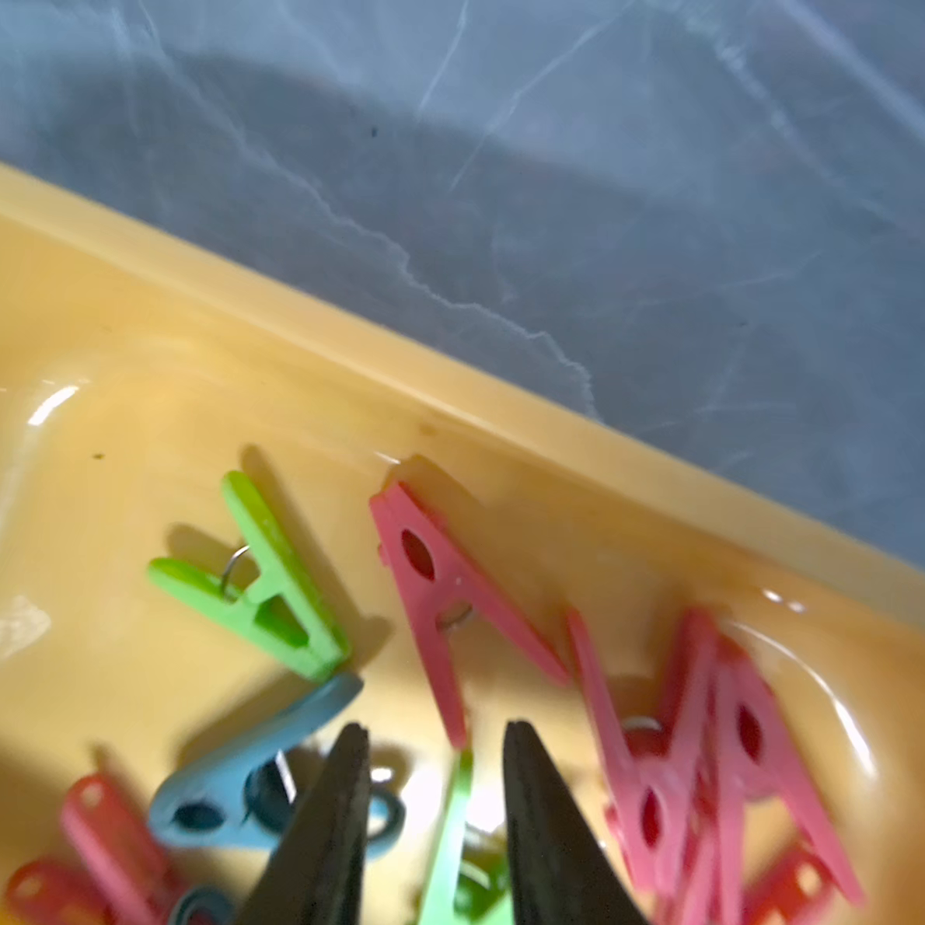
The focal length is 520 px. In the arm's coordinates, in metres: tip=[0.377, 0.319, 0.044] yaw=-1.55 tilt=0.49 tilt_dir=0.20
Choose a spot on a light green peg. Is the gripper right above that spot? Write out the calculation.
Light green peg: at (454, 814)
Where the gripper would land: (431, 700)
Gap right in the picture ≈ 0.004 m
Gap up in the picture ≈ -0.028 m
Picture right, in the arm's axes = (cos(yaw), sin(yaw)) = (cos(-1.55), sin(-1.55)) = (0.021, -1.000)
Picture up, in the arm's axes = (-sin(yaw), cos(yaw)) = (1.000, 0.021)
Move = gap right × picture right + gap up × picture up = 0.004 × (0.021, -1.000) + (-0.028) × (1.000, 0.021) = (-0.028, -0.005) m
Goal = tip + move = (0.377, 0.319) + (-0.028, -0.005) = (0.349, 0.314) m
Length of the move = √((-0.028)² + (-0.005)²) = 0.028 m
Lined up (within 0.02 m)? 0.028 ≥ 0.02, so no
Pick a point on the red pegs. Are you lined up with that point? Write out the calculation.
Red pegs: at (695, 758)
Where the gripper would land: (431, 700)
Gap right in the picture ≈ 0.055 m
Gap up in the picture ≈ -0.008 m
Picture right, in the arm's axes = (cos(yaw), sin(yaw)) = (cos(-1.55), sin(-1.55)) = (0.021, -1.000)
Picture up, in the arm's axes = (-sin(yaw), cos(yaw)) = (1.000, 0.021)
Move = gap right × picture right + gap up × picture up = 0.055 × (0.021, -1.000) + (-0.008) × (1.000, 0.021) = (-0.007, -0.055) m
Goal = tip + move = (0.377, 0.319) + (-0.007, -0.055) = (0.370, 0.264) m
Length of the move = √((-0.007)² + (-0.055)²) = 0.055 m
Lined up (within 0.02 m)? 0.055 ≥ 0.02, so no
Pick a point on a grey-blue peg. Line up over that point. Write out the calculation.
Grey-blue peg: at (251, 776)
Where the gripper would land: (431, 700)
Gap right in the picture ≈ -0.041 m
Gap up in the picture ≈ -0.018 m
Picture right, in the arm's axes = (cos(yaw), sin(yaw)) = (cos(-1.55), sin(-1.55)) = (0.021, -1.000)
Picture up, in the arm's axes = (-sin(yaw), cos(yaw)) = (1.000, 0.021)
Move = gap right × picture right + gap up × picture up = -0.041 × (0.021, -1.000) + (-0.018) × (1.000, 0.021) = (-0.019, 0.041) m
Goal = tip + move = (0.377, 0.319) + (-0.019, 0.041) = (0.358, 0.360) m
Length of the move = √((-0.019)² + 0.041²) = 0.045 m
Lined up to begin with (within 0.02 m)? 0.045 ≥ 0.02, so no
